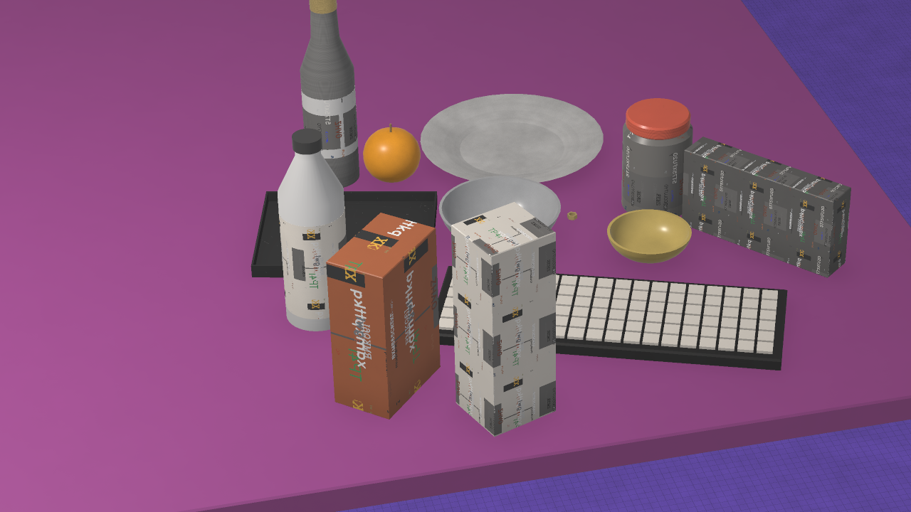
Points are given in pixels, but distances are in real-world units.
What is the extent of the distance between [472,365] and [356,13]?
2.933 feet

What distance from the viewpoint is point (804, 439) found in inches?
145.57

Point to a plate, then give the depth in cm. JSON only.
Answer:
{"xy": [512, 138], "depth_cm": 271.4}

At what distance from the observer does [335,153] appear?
2.610 meters

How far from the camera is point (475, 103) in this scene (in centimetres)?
276.2

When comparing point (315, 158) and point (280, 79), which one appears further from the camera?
point (280, 79)

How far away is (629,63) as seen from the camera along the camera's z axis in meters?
2.871

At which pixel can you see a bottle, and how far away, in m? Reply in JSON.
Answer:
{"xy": [309, 230], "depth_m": 2.330}

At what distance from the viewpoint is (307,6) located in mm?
3023

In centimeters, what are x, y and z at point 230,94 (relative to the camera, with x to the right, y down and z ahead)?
(-27.4, -19.7, 282.9)

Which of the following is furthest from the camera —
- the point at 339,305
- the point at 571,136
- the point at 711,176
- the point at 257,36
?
the point at 257,36

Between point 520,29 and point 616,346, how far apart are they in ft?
2.396

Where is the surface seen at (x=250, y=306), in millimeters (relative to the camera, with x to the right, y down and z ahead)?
(-215, 53, 2437)

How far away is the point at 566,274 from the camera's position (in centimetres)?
244.9

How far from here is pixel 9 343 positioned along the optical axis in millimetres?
2390

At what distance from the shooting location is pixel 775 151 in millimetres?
2683

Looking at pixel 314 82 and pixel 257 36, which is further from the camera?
pixel 257 36

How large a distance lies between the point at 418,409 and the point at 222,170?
52.3 cm

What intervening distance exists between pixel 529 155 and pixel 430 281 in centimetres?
44.9
